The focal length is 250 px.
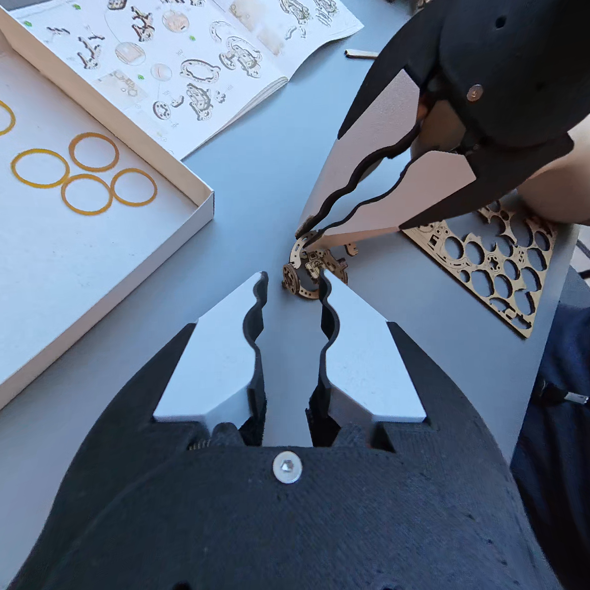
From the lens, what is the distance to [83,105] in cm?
16.8

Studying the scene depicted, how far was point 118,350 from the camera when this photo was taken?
149mm

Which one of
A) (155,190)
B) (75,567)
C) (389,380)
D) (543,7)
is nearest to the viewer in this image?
(75,567)

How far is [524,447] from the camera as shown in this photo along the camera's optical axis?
240 millimetres

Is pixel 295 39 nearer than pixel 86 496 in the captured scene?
No

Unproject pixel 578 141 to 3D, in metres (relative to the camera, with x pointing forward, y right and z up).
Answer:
(0.186, 0.213, 0.116)

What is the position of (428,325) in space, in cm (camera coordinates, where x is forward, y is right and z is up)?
(22.5, 12.1, -2.7)

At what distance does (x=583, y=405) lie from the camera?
0.217m

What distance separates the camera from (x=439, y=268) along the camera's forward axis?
9.58 inches

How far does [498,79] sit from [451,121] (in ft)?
0.087

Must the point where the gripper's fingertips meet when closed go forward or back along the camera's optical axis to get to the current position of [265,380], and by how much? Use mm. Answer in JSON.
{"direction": "forward", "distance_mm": 19}

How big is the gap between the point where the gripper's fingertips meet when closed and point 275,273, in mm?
40

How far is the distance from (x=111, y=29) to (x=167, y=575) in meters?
0.310

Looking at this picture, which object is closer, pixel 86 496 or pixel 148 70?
pixel 86 496

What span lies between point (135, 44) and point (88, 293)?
195mm

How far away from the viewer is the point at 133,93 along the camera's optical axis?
18.4 cm

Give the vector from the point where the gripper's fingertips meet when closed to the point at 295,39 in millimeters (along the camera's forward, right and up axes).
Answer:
(77, 1, 224)

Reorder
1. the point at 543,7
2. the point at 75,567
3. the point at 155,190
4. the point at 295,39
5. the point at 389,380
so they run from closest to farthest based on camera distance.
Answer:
the point at 75,567, the point at 389,380, the point at 543,7, the point at 155,190, the point at 295,39

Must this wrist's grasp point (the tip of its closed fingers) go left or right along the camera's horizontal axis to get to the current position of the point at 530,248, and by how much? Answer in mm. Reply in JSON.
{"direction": "right", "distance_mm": 274}

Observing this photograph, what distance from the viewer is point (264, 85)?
21.0 cm

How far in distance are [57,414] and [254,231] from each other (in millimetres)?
161

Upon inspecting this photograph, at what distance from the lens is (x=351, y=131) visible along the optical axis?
13.5 centimetres

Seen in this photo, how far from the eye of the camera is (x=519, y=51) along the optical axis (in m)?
0.100

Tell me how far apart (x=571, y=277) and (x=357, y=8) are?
1.811ft

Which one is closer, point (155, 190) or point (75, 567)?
point (75, 567)

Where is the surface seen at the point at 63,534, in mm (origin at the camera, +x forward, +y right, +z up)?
(45, -42, -43)

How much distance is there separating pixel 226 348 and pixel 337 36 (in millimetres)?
340
